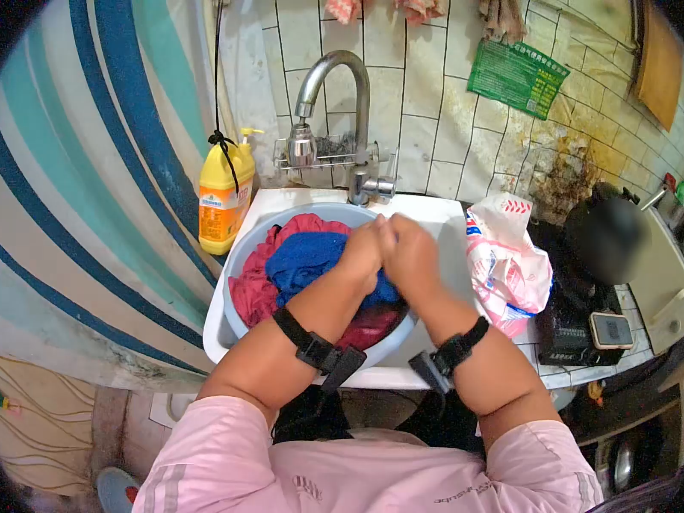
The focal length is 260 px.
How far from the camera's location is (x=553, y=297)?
412 mm

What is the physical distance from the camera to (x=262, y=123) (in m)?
0.506

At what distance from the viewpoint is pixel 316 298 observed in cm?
31.0

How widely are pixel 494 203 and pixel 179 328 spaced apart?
1.953 ft

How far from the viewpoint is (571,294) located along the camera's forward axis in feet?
1.332

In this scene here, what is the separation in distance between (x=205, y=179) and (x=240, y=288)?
0.680ft

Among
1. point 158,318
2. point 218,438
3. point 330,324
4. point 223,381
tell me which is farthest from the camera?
point 158,318

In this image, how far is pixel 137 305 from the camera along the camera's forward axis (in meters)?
0.314

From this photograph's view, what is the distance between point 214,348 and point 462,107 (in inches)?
24.18

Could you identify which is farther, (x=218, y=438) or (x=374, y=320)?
(x=374, y=320)

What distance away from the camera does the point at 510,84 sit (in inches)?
13.72

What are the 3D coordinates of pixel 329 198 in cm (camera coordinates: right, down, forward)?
(-2.9, -13.2, 58.4)

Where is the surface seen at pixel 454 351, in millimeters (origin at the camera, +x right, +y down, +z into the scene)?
(144, 122, 300)

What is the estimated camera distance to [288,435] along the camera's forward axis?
46.3 centimetres

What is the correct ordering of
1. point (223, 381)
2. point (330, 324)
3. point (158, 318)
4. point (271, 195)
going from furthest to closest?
point (271, 195) > point (158, 318) > point (330, 324) > point (223, 381)

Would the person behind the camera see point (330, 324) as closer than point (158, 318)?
Yes

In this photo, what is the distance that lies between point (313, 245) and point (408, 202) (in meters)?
0.257

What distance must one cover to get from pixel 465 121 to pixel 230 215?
19.51 inches

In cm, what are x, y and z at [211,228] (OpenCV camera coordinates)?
(-24.8, -5.5, 45.6)

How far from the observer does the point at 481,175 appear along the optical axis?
0.518 meters

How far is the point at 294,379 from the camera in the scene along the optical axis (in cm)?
28.0

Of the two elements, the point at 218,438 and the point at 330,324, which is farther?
the point at 330,324

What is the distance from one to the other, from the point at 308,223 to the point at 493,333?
0.371 m
